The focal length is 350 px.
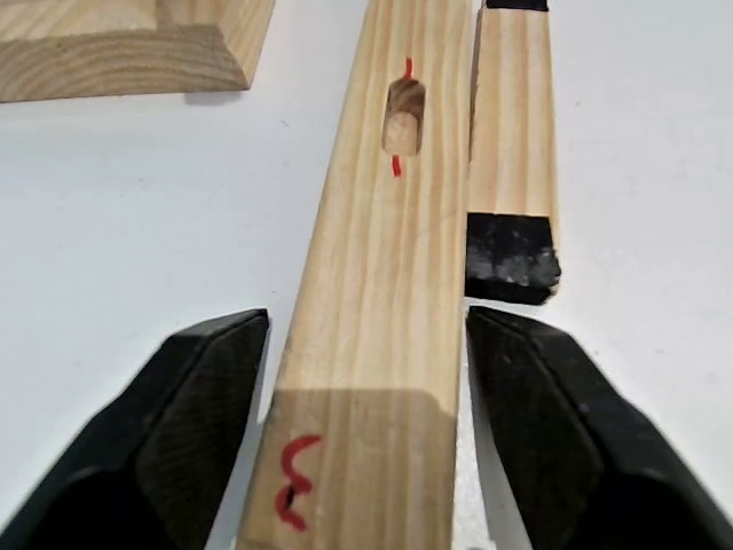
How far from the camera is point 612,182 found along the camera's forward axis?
0.119 meters

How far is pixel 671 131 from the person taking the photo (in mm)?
125

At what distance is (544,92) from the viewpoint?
0.122 meters

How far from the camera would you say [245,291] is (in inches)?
4.42

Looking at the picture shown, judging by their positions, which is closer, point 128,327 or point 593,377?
point 593,377

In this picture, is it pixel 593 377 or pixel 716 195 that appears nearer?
pixel 593 377

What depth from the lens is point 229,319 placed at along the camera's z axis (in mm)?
94

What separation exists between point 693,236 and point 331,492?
132 mm

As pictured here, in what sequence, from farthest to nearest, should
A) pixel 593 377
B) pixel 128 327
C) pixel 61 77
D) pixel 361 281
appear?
pixel 61 77 → pixel 128 327 → pixel 361 281 → pixel 593 377

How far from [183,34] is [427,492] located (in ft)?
0.547

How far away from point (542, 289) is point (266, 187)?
0.322 ft

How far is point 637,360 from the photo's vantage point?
0.320ft

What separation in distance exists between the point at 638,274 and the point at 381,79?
0.102 m

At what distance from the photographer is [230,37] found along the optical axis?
13.2cm

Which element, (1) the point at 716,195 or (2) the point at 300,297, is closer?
(2) the point at 300,297

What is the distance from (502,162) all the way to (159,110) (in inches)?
5.44

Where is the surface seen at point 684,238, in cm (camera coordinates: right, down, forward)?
(10.1, -1.8, 11.0)

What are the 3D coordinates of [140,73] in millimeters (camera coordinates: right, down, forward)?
(-92, -90, 141)

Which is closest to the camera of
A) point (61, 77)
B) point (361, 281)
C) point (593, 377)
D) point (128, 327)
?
point (593, 377)

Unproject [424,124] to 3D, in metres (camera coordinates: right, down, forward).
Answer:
(0.018, -0.053, 0.108)

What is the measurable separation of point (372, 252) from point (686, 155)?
121mm

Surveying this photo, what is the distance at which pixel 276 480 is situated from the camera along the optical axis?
0.071 meters

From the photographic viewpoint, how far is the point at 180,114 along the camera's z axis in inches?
5.66
